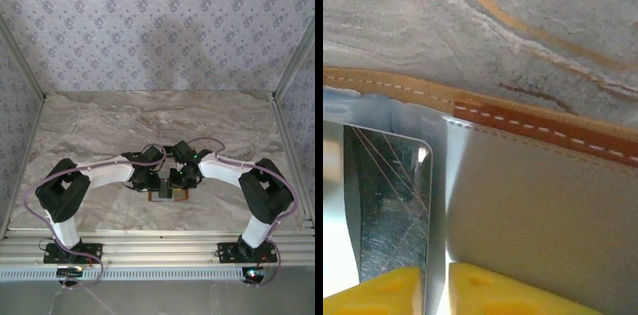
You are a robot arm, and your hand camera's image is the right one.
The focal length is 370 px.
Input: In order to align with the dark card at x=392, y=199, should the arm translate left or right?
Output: Left
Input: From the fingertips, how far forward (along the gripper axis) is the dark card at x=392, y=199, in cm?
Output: 0.6 cm
